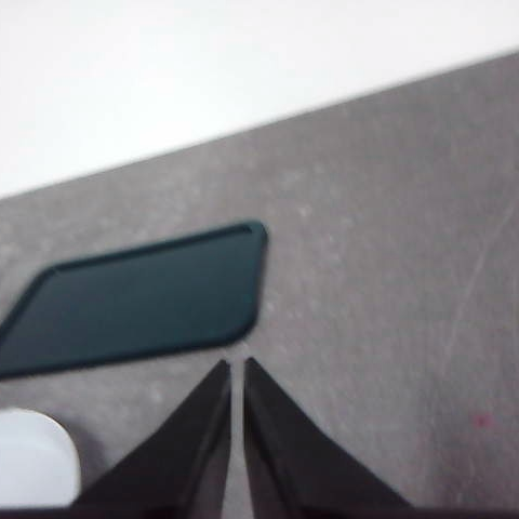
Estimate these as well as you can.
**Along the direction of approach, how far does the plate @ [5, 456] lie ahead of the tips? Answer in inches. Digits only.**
6.3

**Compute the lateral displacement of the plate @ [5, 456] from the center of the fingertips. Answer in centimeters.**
15.7 left

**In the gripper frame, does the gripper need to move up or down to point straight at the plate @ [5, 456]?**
down

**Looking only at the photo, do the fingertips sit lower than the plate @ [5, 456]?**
no

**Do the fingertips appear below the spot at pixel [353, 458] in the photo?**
no

